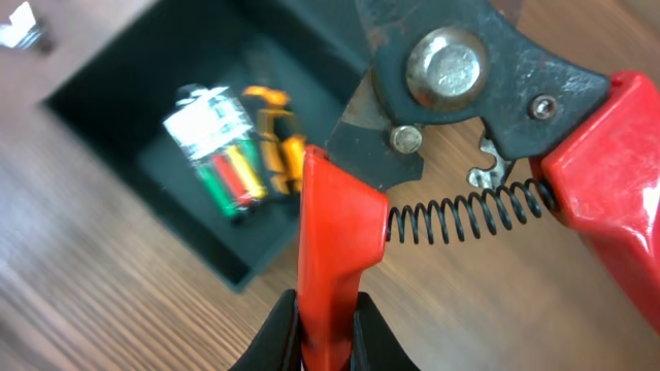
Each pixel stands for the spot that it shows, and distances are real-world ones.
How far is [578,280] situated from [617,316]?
0.173 feet

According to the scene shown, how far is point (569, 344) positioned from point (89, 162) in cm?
49.2

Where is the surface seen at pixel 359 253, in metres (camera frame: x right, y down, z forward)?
(0.007, 0.014, 0.070)

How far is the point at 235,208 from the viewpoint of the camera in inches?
11.78

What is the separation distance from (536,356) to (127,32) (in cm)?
45.4

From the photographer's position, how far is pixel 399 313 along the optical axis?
316 millimetres

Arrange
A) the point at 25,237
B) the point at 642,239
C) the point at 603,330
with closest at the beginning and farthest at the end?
the point at 642,239
the point at 25,237
the point at 603,330

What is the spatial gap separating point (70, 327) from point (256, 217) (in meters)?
0.188

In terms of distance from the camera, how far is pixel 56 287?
0.295 metres

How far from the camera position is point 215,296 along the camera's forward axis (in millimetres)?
305

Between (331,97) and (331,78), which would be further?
(331,97)

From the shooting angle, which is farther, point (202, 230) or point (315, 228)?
point (202, 230)

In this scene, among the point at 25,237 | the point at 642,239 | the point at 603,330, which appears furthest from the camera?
the point at 603,330

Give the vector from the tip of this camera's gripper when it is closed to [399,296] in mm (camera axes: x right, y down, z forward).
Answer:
(69, 71, 222)

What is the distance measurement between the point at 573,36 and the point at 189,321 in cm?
48.3

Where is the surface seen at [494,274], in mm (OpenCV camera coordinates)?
(164, 88, 325)

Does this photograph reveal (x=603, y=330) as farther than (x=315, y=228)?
Yes

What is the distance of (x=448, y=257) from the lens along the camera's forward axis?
0.323 m

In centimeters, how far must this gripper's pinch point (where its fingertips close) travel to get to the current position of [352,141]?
5.2

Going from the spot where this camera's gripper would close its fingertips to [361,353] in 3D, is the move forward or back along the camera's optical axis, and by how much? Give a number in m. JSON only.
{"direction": "back", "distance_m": 0.032}

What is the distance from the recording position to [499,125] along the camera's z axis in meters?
0.061

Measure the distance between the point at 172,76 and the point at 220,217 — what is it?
0.457ft

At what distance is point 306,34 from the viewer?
0.269 meters

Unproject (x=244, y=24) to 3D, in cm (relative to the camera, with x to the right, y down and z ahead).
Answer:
(-8.0, -15.6, 32.4)

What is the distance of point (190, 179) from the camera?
312mm

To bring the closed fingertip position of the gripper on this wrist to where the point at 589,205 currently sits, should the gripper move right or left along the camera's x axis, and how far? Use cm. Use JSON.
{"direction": "right", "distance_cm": 4.8}

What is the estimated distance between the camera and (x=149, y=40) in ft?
0.866
